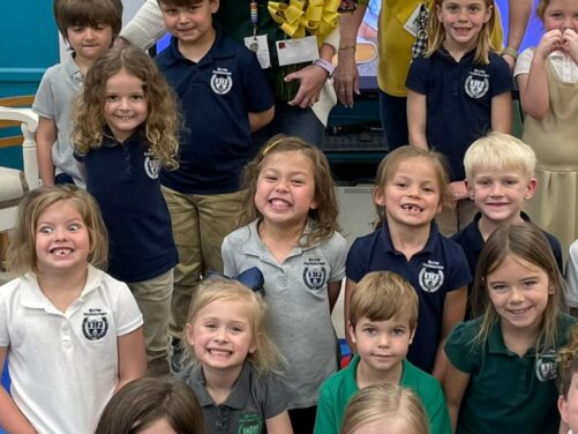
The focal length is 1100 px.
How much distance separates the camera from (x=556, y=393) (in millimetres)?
2554

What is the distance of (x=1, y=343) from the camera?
2.73 meters

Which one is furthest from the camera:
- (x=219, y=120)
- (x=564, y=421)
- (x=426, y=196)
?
(x=219, y=120)

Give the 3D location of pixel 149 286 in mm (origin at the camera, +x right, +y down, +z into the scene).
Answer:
(-400, 202, 3228)

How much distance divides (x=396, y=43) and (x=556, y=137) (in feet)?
1.89

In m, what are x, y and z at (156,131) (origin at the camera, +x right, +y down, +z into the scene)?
(-0.36, -0.23, 3.06)

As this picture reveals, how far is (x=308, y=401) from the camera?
9.19 ft

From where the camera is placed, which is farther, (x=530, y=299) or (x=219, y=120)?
(x=219, y=120)

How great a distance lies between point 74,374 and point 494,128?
139 cm

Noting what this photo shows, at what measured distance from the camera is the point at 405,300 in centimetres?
243

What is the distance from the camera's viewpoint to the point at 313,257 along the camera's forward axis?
111 inches

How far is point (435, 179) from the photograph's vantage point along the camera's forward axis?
106 inches

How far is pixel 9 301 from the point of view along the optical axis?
2725 mm

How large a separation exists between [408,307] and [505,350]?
0.91 feet

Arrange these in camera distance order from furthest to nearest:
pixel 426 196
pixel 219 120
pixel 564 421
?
pixel 219 120, pixel 426 196, pixel 564 421

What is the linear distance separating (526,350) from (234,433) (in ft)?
2.33

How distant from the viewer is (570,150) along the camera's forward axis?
3.31 m

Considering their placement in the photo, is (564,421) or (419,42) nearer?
(564,421)

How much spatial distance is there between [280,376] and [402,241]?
45 cm

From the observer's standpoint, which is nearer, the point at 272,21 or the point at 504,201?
the point at 504,201

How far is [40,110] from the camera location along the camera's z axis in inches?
140

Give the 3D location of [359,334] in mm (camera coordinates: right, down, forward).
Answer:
(158, 262, 2461)

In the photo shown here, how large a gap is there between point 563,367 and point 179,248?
143cm
